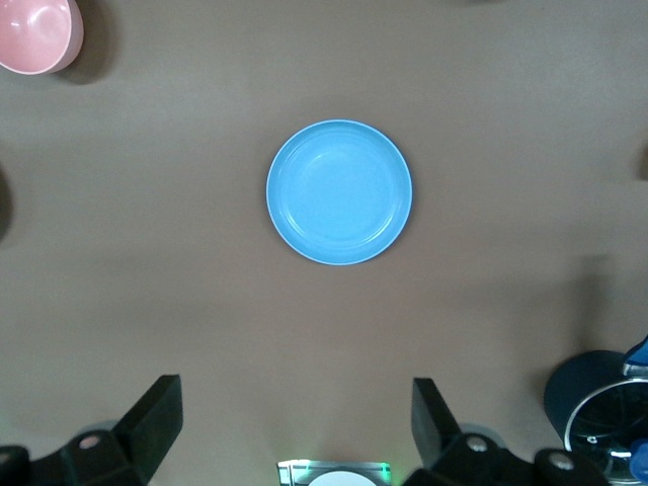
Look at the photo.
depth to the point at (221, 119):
55.0cm.
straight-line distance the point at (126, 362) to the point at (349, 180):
48.9cm.
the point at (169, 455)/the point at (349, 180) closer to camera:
The point at (349, 180).
